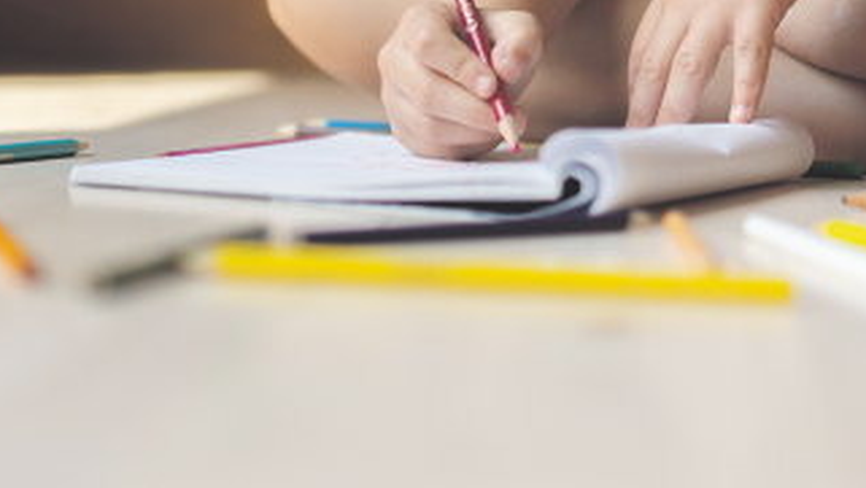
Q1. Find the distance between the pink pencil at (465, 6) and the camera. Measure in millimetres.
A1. About 827 mm from the camera.

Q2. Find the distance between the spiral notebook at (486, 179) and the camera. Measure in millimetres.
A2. About 736 mm from the camera.

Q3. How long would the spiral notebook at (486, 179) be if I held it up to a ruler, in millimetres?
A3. It's about 347 mm long.

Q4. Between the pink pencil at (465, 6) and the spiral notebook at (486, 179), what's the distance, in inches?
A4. I'd say 4.9 in.

